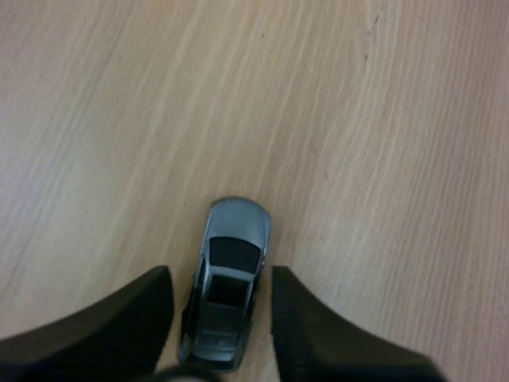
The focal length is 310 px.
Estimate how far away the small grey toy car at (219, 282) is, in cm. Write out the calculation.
Actual size ≈ 2.3 cm
Edge pixels: (194, 276), (254, 290)
Apparent size = √((254 - 194)² + (290 - 276)²) = 62 px
Distance from the camera = focal length × actual size / apparent size = 310 × 2.3 / 62 = 11.5 cm
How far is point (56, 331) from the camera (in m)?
0.066
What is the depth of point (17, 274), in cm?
12.2
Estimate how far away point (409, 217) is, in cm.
14.6
